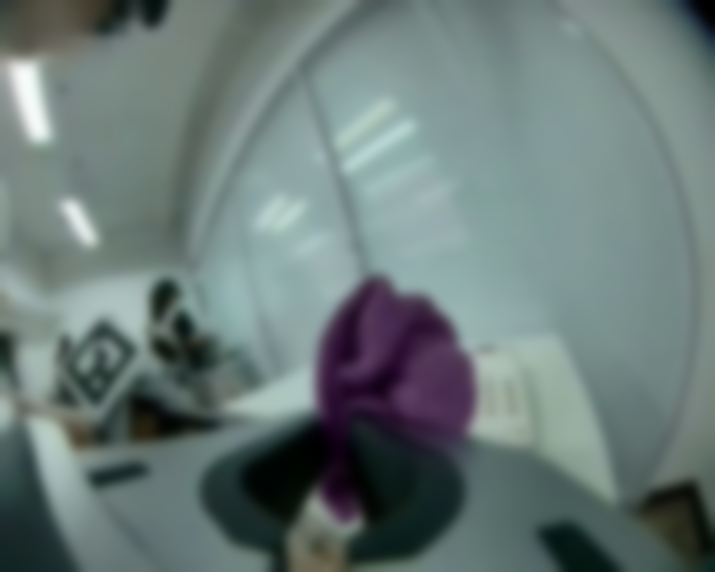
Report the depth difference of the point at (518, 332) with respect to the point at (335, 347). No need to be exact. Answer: The depth gap between the point at (335, 347) and the farther point at (518, 332) is 0.43 m.
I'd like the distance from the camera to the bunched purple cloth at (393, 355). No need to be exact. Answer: Relative to the camera, the bunched purple cloth at (393, 355) sits at a depth of 0.09 m.
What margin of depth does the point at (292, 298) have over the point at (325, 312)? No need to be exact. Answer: The camera's distance to the point at (292, 298) is greater than its distance to the point at (325, 312) by 0.18 m.
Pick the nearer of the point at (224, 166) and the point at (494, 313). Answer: Of the point at (224, 166) and the point at (494, 313), nearest the camera position is the point at (494, 313).
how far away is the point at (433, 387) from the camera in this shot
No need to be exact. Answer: Along the camera's viewing axis, the point at (433, 387) is 0.08 m out.
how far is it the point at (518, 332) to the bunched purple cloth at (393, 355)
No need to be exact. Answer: The bunched purple cloth at (393, 355) lies at a distance from the point at (518, 332) of about 0.65 m.
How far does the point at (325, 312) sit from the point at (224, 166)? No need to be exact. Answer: Measured in 3D, the distance from the point at (224, 166) to the point at (325, 312) is 1.77 m.
